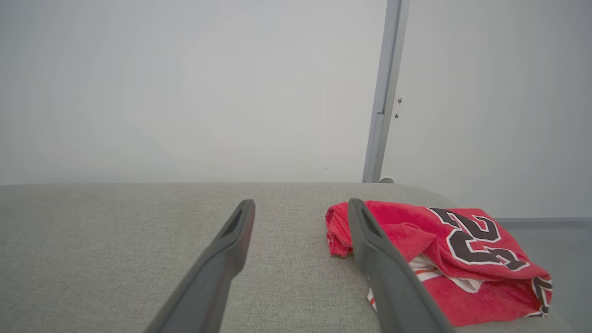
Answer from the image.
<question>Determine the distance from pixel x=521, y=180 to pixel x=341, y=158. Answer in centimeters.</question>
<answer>About 57.2 cm</answer>
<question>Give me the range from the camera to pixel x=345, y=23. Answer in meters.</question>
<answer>About 0.459 m</answer>
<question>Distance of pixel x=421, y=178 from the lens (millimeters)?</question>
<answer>About 659 mm</answer>
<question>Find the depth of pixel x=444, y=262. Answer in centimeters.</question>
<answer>About 22.9 cm</answer>
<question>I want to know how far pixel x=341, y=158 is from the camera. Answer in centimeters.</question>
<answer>About 58.7 cm</answer>
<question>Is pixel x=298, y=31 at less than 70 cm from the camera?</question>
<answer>Yes</answer>
